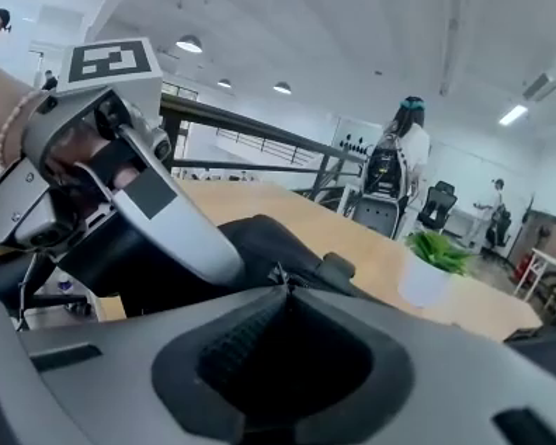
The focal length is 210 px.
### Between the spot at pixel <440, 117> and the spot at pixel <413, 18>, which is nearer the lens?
the spot at pixel <413, 18>

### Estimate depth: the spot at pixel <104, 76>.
0.08 metres

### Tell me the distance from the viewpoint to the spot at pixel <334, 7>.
2.54 metres

